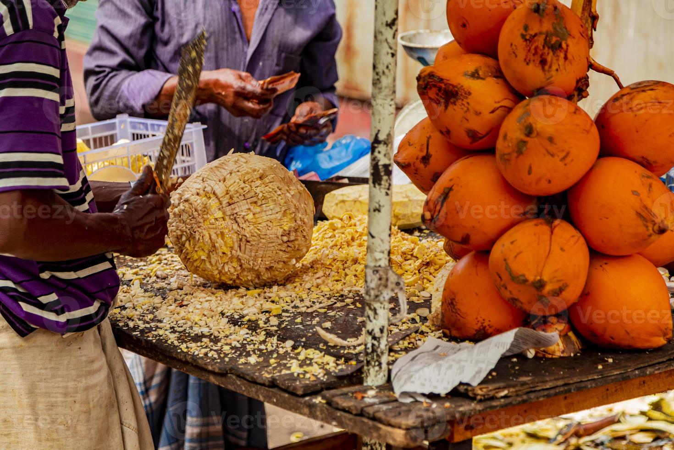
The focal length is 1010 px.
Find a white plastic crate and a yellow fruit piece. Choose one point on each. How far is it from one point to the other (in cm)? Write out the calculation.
White plastic crate: at (137, 145), depth ≈ 199.6 cm
Yellow fruit piece: at (359, 204), depth ≈ 195.2 cm
Offset across the image ≈ 45.3 cm
Depth offset = 199.6 - 195.2 = 4.4 cm
Total distance = √(offset across the image² + depth offset²) = √(45.3² + 4.4²) = 45.5 cm
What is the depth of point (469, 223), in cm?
138.4
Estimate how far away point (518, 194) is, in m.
1.39
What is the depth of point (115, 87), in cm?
256.7
